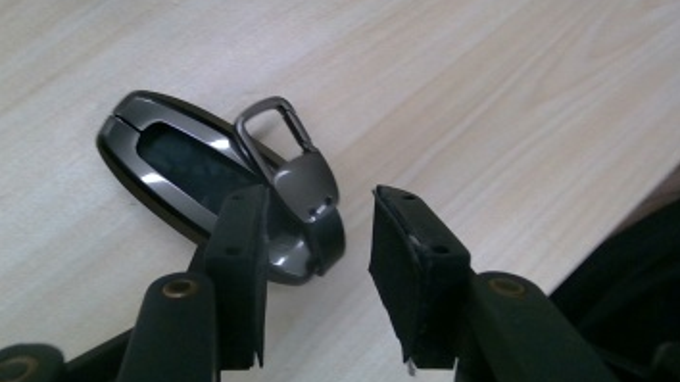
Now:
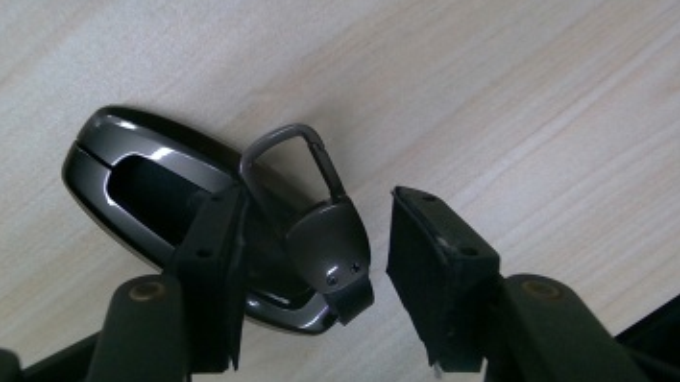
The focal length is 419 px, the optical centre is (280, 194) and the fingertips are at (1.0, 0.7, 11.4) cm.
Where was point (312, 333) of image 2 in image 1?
[296, 280]
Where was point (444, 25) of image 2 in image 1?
[377, 53]
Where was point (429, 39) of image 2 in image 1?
[368, 61]
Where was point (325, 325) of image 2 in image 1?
[308, 271]
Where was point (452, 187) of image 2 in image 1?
[397, 169]
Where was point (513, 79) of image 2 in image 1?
[429, 91]
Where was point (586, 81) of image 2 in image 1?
[478, 95]
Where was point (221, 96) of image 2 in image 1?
[222, 94]
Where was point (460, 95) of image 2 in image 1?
[393, 100]
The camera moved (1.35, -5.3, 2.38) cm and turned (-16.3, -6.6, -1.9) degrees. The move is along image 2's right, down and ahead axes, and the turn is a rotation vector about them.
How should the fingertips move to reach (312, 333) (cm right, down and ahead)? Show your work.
Match in image 1: (296, 280)
Lens distortion: small
Without the rotation = (296, 280) rotated by (16.3, 6.6, 1.9) degrees = (343, 161)
Shift in y = 161 - 333 = -172 px
Pixels from centre = 161 - 194 = -33 px
Depth = (focal length * move down - pixels from centre * move ahead) / shift = (419 * (-5.3) - (-33) * 2.38) / (-172) = (-2220.7 - (-78.54)) / (-172) = -2142.16 / (-172) = 12.5 cm
Right of the camera = (x - centre x) * depth / focal length = (312 - 280) * 12.5 / 419 = 1.0 cm
Down from the camera = (y - centre y) * depth / focal length = (333 - 194) * 12.5 / 419 = 4.1 cm
From the fingertips = (right, down, depth) - fingertips = (1.0, 4.1, 12.5) - (1.0, 0.7, 11.4) = (0.0, 3.4, 1.1) cm
Between the fingers? no
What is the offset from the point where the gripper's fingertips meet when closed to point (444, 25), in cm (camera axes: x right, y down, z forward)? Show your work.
Match in image 1: (377, 53)
Lens distortion: small
Without the rotation = (377, 53) rotated by (16.3, 6.6, 1.9) degrees = (458, -102)
Shift in y = -102 - 25 = -127 px
Pixels from centre = -102 - 194 = -296 px
Depth = (focal length * move down - pixels from centre * move ahead) / shift = (419 * (-5.3) - (-296) * 2.38) / (-127) = (-2220.7 - (-704.48)) / (-127) = -1516.22 / (-127) = 11.9 cm
Right of the camera = (x - centre x) * depth / focal length = (444 - 280) * 11.9 / 419 = 4.7 cm
Down from the camera = (y - centre y) * depth / focal length = (25 - 194) * 11.9 / 419 = -4.8 cm
From the fingertips = (right, down, depth) - fingertips = (4.7, -4.8, 11.9) - (1.0, 0.7, 11.4) = (3.7, -5.5, 0.5) cm
Between the fingers? no
